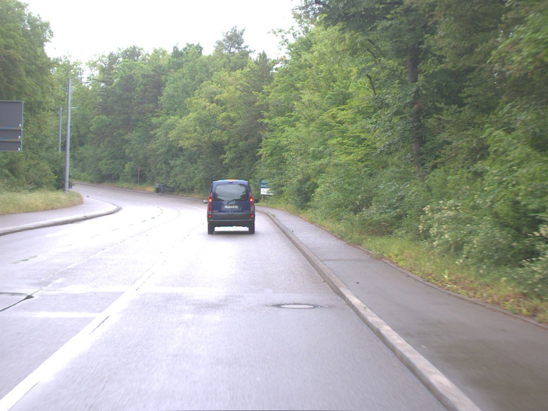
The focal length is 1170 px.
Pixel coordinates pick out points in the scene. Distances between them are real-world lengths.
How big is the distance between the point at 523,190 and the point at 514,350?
856cm

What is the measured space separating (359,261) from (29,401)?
15.9m

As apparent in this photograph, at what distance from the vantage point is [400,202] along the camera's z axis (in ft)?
108

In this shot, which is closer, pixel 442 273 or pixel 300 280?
pixel 442 273

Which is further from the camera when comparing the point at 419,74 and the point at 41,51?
the point at 41,51

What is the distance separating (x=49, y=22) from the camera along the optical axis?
7951 cm

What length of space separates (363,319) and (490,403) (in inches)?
253

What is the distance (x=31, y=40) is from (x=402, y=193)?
4593cm

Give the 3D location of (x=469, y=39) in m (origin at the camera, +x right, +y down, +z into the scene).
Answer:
(3.84, -3.25, 23.21)

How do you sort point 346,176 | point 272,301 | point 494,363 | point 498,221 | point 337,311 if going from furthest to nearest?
point 346,176, point 498,221, point 272,301, point 337,311, point 494,363

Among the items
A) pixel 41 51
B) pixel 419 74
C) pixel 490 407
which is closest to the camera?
pixel 490 407

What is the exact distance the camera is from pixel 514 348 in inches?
444

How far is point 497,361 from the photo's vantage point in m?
10.3

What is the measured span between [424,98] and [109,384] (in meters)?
22.1

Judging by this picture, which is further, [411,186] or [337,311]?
[411,186]

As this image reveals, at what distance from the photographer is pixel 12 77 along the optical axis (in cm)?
6941

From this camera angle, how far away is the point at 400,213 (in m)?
32.8

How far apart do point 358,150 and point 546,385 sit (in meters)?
39.7

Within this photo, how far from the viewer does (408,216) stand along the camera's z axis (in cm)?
3216

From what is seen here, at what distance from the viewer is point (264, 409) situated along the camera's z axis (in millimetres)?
8284

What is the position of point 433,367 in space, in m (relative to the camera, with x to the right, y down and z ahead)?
(1.33, 1.34, 9.78)

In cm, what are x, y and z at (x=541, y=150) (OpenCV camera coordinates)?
(437, -89, 1927)

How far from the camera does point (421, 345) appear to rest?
1151 centimetres
